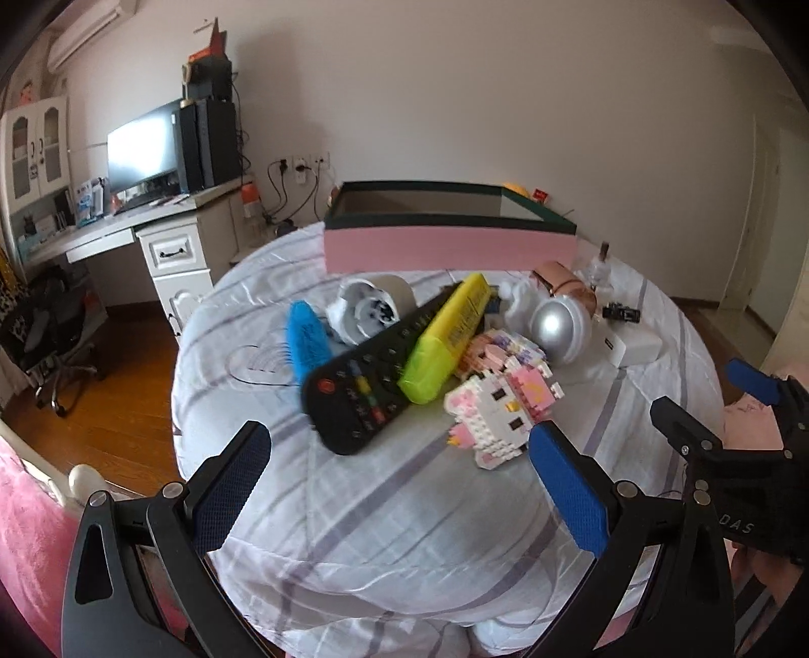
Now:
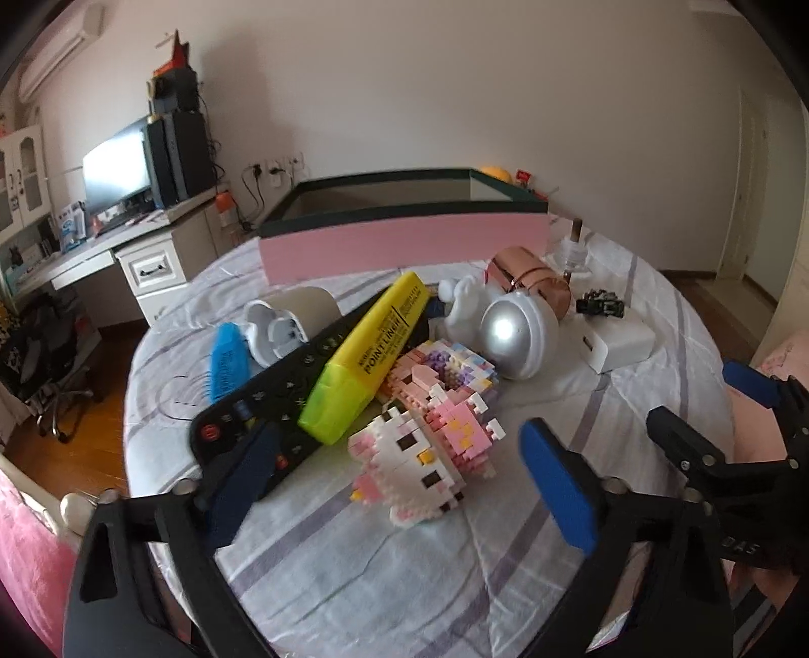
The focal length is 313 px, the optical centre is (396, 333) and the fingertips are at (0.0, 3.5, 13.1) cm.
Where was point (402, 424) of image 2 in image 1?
[495, 381]
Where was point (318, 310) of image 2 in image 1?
[401, 295]
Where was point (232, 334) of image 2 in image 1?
[308, 311]
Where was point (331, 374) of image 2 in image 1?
[428, 344]
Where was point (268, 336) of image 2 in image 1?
[354, 313]
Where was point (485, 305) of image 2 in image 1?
[535, 305]
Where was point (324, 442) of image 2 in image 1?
[417, 401]
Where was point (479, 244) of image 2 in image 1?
[516, 256]
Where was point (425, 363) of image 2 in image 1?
[494, 344]
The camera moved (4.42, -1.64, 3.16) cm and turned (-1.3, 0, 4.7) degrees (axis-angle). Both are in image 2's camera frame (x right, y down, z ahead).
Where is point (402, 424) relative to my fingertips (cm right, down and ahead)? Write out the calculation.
Match in image 1: (495, 381)
Lens distortion: small
Without the rotation = (495, 381) rotated by (1.3, 0, -4.7) degrees = (498, 366)
Disparity in x = 498 - 402 = 96 px
Pixels from centre = 498 - 396 = 102 px
Depth = (focal length * move right - pixels from centre * move ahead) / disparity = (313 * 4.42 - 102 * 3.16) / 96 = (1383.46 - 322.32) / 96 = 1061.14 / 96 = 11.1 cm
Right of the camera = (x - centre x) * depth / focal length = (402 - 396) * 11.1 / 313 = 0.2 cm
Down from the camera = (y - centre y) * depth / focal length = (424 - 333) * 11.1 / 313 = 3.2 cm
From the fingertips = (right, down, depth) - fingertips = (0.2, 3.2, 11.1) - (0.0, 3.5, 13.1) = (0.2, -0.3, -2.0) cm
Between the fingers? yes
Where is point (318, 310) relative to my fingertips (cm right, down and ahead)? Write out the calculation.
Match in image 1: (401, 295)
Lens distortion: small
Without the rotation = (401, 295) rotated by (1.3, 0, -4.7) degrees = (398, 287)
Disparity in x = 398 - 318 = 80 px
Pixels from centre = 398 - 396 = 2 px
Depth = (focal length * move right - pixels from centre * move ahead) / disparity = (313 * 4.42 - 2 * 3.16) / 80 = (1383.46 - 6.32) / 80 = 1377.14 / 80 = 17.2 cm
Right of the camera = (x - centre x) * depth / focal length = (318 - 396) * 17.2 / 313 = -4.3 cm
Down from the camera = (y - centre y) * depth / focal length = (310 - 333) * 17.2 / 313 = -1.3 cm
From the fingertips = (right, down, depth) - fingertips = (-4.3, -1.3, 17.2) - (0.0, 3.5, 13.1) = (-4.3, -4.8, 4.1) cm
Between the fingers? no
